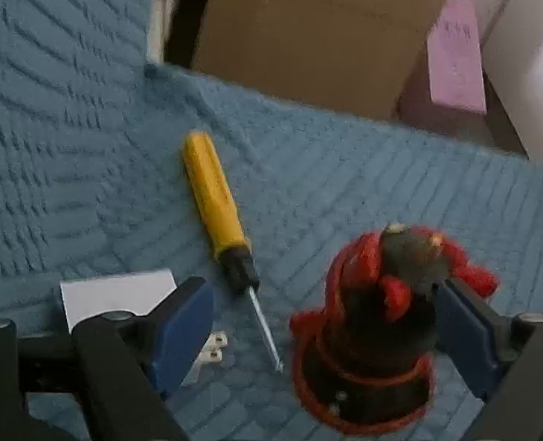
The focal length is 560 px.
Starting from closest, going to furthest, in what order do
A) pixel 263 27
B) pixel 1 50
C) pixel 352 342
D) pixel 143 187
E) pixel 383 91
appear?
pixel 1 50 → pixel 352 342 → pixel 143 187 → pixel 263 27 → pixel 383 91

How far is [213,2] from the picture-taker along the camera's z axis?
0.914 meters

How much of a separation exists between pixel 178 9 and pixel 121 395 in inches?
39.16

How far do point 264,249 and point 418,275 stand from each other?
0.114m

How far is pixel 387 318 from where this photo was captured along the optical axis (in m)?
0.213

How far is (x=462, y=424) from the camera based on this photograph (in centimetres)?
25.9

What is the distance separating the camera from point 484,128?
123.9 cm

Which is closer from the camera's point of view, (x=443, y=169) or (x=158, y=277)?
(x=158, y=277)

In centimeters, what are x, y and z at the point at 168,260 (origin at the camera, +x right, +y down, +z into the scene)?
(-5.4, 2.1, 28.7)

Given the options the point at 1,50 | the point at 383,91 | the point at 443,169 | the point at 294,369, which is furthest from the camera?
the point at 383,91

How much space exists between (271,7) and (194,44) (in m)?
0.178

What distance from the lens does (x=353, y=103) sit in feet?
3.521

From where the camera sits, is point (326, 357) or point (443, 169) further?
point (443, 169)

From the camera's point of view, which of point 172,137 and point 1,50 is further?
point 172,137

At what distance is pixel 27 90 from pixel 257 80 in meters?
0.873

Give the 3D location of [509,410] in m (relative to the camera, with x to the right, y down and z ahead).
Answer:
(0.033, 0.028, 0.070)

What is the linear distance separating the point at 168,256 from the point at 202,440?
10.3 centimetres

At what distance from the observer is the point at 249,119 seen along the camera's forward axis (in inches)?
15.40

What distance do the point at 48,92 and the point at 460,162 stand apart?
32.3 cm

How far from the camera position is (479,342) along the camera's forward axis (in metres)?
0.110

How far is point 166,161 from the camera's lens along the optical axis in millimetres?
338

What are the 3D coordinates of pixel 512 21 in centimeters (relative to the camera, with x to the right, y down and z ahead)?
(62.7, -51.3, 129.1)

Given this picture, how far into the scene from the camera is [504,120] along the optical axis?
1265 mm
